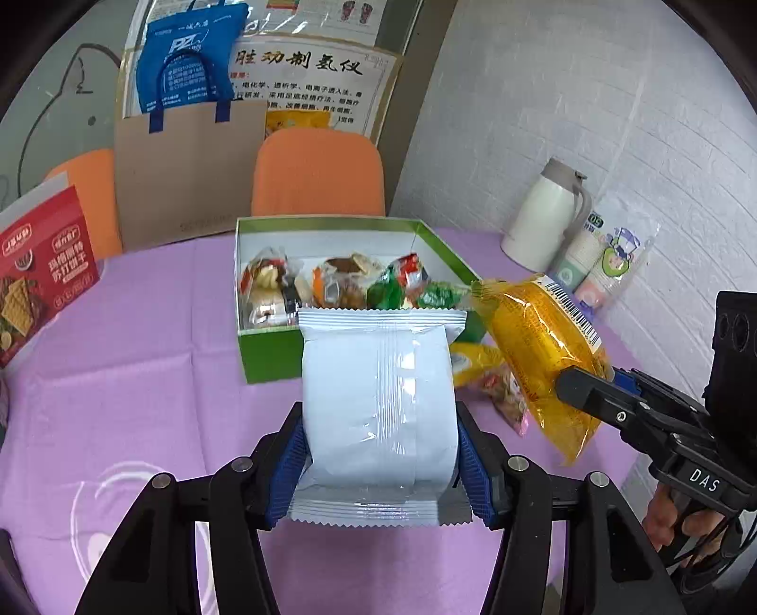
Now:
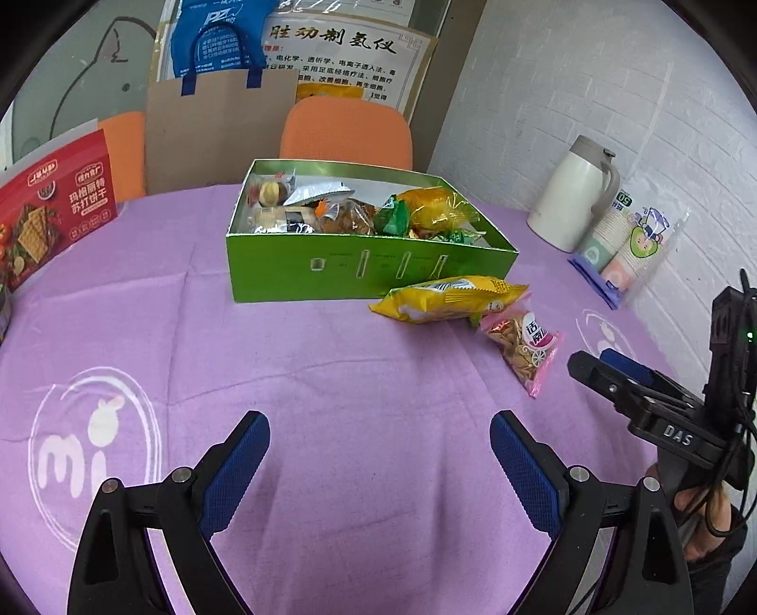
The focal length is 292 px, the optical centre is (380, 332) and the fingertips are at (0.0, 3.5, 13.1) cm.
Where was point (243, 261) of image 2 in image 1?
[255, 353]
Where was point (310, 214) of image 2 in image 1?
[305, 289]
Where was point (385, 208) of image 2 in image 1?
[380, 282]
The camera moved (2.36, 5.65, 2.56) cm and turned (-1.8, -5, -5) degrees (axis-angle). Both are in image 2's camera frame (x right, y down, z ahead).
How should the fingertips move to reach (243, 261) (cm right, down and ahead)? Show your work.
In image 1: (255, 353)
Lens distortion: too large to triangulate
Depth ≈ 20.3 cm
Right of the camera ≈ -10.5 cm
Down from the camera ≈ -5.4 cm
Offset = (right, down, depth) - fingertips = (-10.5, -5.4, 20.3) - (0.0, 3.5, 13.1) = (-10.5, -8.9, 7.2) cm
Would the fingertips close on that exact spot? no
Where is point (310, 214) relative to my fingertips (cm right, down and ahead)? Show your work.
In image 1: (305, 289)
Lens distortion: too large to triangulate
Depth ≈ 27.8 cm
Right of the camera ≈ -7.2 cm
Down from the camera ≈ -12.2 cm
Offset = (right, down, depth) - fingertips = (-7.2, -12.2, 27.8) - (0.0, 3.5, 13.1) = (-7.2, -15.7, 14.7) cm
Would the fingertips close on that exact spot? no
